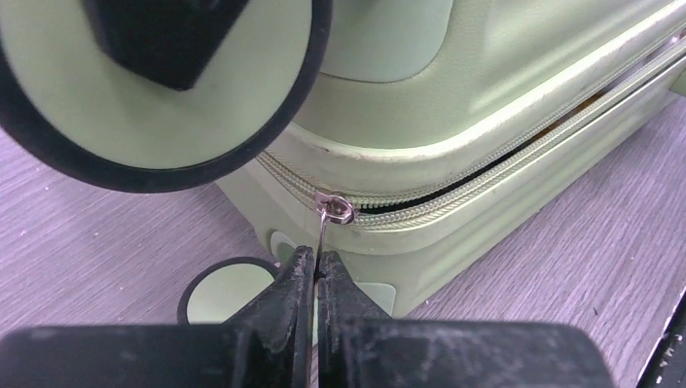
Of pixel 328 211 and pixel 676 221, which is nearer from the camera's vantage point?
pixel 328 211

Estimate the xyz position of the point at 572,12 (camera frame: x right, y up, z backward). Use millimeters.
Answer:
(70, 56, -134)

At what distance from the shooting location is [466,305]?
0.25 metres

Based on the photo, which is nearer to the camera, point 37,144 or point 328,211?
point 37,144

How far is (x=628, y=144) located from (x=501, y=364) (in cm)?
38.5

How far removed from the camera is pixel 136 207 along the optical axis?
30.0cm

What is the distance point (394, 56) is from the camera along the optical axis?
0.10 metres

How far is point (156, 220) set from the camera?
29.3 centimetres

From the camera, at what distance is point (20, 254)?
0.27m

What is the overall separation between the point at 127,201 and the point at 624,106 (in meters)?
0.31

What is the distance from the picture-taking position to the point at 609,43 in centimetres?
16.1

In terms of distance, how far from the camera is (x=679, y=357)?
0.762 ft

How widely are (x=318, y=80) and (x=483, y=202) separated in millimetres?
88

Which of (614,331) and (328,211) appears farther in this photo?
(614,331)

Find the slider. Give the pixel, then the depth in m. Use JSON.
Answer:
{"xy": [334, 208], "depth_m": 0.136}

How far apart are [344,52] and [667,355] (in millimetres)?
252

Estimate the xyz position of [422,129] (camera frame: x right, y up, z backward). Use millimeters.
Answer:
(21, 17, -116)

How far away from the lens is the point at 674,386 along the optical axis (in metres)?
0.22

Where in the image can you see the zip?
(492, 163)
